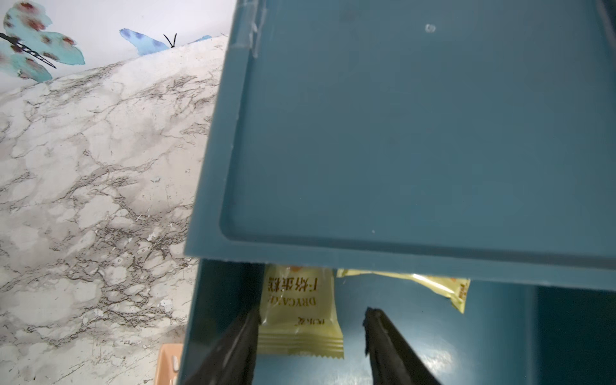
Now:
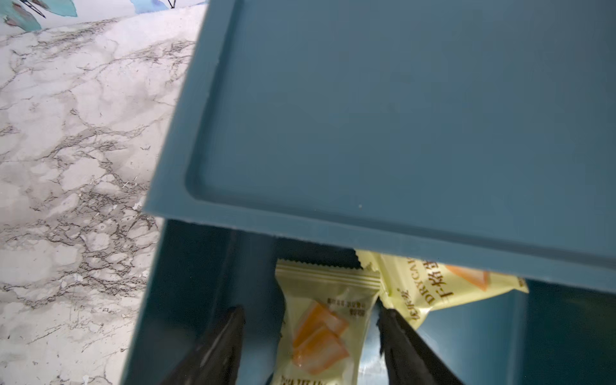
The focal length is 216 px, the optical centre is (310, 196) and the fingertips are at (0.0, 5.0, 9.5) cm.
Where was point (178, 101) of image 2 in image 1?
[206, 153]
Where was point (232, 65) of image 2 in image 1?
[252, 116]
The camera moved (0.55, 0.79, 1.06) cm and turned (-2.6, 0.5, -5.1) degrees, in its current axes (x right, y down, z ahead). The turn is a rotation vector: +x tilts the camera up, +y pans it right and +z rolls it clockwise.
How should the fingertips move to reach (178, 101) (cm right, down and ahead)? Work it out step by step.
Match in image 1: (206, 153)
Lens distortion: small
Corrected for the turn = (206, 153) rotated by (2.6, -0.5, 5.1) degrees = (207, 133)
Shift in y = 133 - 101 = 32 px
Pixels from centre = 133 - 196 = -63 px
Depth = (focal length * move down - pixels from centre * move ahead) / shift = (216 * 0.79 - (-63) * 1.06) / 32 = (170.64 - (-66.78)) / 32 = 237.42 / 32 = 7.4 cm
Right of the camera: about -4.6 cm
Down from the camera: about -3.1 cm
From the fingertips = (right, down, depth) - fingertips = (-4.6, -3.1, 7.4) - (0.0, 5.0, 9.5) = (-4.6, -8.1, -2.1) cm
Between the fingers? no
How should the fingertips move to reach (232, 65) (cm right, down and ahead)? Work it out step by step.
Match in image 1: (252, 116)
Lens distortion: small
Corrected for the turn = (252, 116) rotated by (2.6, -0.5, 5.1) degrees = (257, 99)
Shift in y = 99 - 65 = 34 px
Pixels from centre = 99 - 196 = -97 px
Depth = (focal length * move down - pixels from centre * move ahead) / shift = (216 * 0.79 - (-97) * 1.06) / 34 = (170.64 - (-102.82)) / 34 = 273.46 / 34 = 8.0 cm
Right of the camera: about -2.9 cm
Down from the camera: about -4.6 cm
From the fingertips = (right, down, depth) - fingertips = (-2.9, -4.6, 8.0) - (0.0, 5.0, 9.5) = (-2.9, -9.6, -1.5) cm
Between the fingers? no
